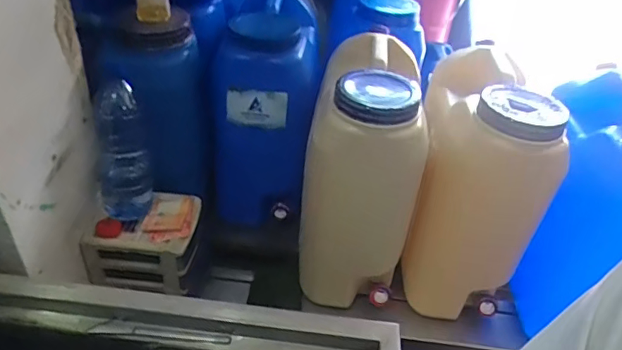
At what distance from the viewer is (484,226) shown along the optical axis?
0.797 meters

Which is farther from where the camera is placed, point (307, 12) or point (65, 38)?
point (307, 12)

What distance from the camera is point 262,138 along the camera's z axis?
88.5cm

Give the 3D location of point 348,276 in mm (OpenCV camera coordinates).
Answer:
(64, 176, 870)

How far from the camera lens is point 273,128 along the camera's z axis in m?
0.868

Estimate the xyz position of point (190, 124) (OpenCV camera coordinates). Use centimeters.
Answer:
(-20.8, -8.7, 86.2)

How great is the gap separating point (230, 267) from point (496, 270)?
1.584 ft

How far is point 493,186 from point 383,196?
15.9cm

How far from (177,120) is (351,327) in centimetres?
46.1

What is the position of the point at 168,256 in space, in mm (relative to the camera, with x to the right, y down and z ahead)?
(-224, 128, 790)

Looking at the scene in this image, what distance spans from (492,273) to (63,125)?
2.332 feet

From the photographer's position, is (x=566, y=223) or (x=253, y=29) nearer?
(x=566, y=223)

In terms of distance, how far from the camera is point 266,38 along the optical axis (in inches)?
33.60

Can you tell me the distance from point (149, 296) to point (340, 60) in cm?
45.6

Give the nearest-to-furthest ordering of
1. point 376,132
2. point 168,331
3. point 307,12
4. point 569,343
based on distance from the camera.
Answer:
point 569,343 < point 168,331 < point 376,132 < point 307,12

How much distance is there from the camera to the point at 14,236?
0.611 metres

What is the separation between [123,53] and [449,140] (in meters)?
0.503

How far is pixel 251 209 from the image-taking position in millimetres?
981

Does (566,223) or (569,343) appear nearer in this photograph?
(569,343)

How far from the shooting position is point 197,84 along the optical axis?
826mm

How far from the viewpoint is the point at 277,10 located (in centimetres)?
87.6

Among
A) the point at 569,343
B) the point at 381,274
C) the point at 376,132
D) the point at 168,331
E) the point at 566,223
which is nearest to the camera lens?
the point at 569,343

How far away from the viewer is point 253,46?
0.828m
